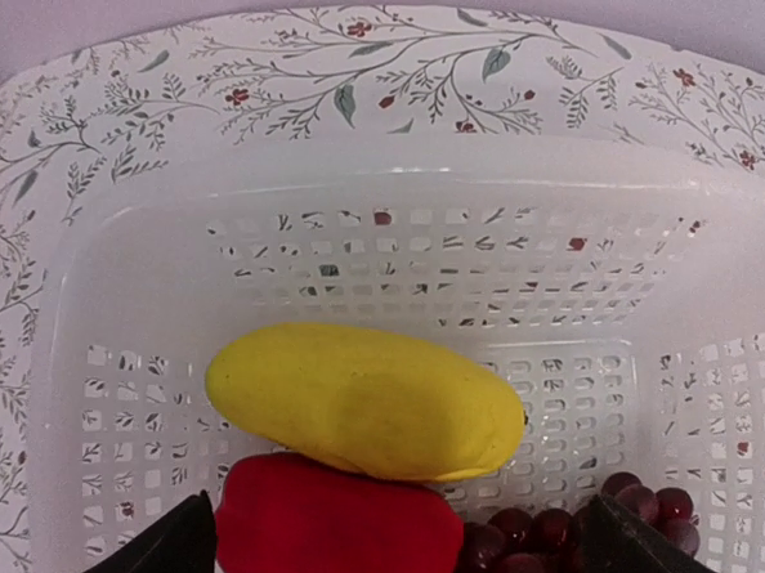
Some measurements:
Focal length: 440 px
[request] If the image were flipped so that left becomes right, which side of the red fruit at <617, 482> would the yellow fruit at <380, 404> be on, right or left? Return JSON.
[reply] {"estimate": "right"}
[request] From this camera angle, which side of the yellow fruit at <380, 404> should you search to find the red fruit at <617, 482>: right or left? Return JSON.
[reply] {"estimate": "right"}
